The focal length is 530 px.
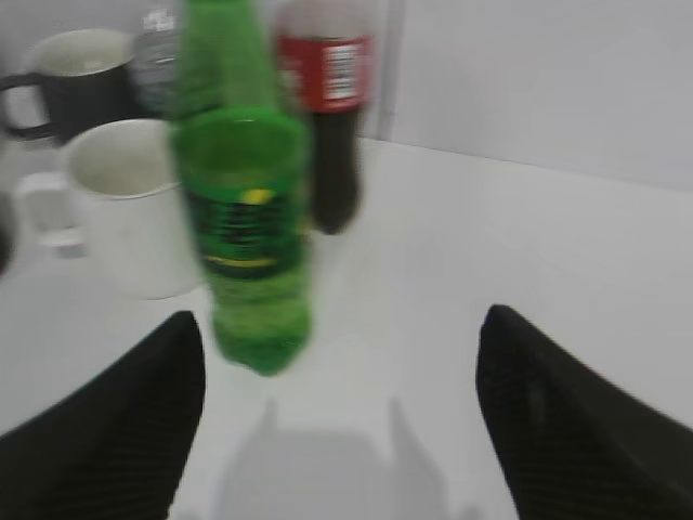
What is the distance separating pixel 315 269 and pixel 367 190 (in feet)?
0.304

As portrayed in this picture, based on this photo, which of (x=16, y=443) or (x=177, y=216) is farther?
(x=177, y=216)

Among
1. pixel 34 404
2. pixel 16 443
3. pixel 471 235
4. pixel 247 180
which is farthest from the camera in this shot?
pixel 471 235

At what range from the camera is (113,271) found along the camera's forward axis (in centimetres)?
32.2

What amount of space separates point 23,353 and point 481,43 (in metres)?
0.368

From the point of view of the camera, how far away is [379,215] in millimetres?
398

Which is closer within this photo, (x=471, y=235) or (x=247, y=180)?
(x=247, y=180)

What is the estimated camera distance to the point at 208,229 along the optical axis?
0.684 ft

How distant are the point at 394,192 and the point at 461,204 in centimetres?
5.3

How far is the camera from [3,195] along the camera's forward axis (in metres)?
0.378

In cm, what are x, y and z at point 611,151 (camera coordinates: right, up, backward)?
(21.4, 7.3, -43.7)

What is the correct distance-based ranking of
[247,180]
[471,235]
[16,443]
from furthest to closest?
[471,235] → [247,180] → [16,443]

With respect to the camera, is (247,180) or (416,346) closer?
(247,180)

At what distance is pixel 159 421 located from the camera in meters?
0.092

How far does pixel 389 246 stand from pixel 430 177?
9.0cm

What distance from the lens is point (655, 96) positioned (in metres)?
0.399

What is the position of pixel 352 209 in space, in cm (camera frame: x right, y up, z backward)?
(0.2, 2.2, -37.3)

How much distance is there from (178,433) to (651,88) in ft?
1.369

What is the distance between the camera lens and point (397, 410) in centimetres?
29.0

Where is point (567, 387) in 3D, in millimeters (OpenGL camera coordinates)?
(34, -23, -82)

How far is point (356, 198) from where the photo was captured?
1.223 ft

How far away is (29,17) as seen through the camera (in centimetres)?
50.5

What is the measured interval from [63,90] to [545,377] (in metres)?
0.384
